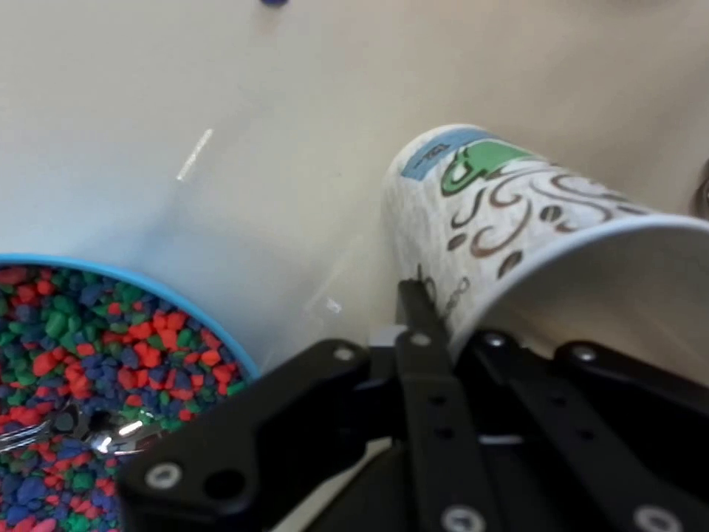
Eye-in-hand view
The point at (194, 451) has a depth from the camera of 89 mm.
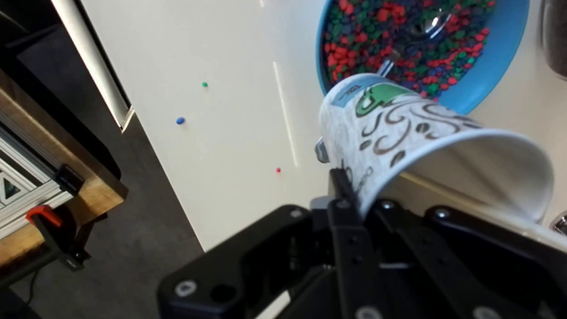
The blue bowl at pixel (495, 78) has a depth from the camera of 289 mm.
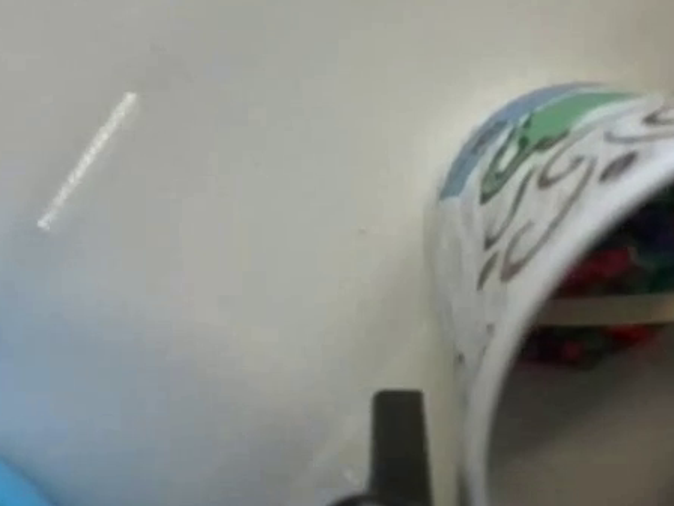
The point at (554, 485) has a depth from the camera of 263 mm.
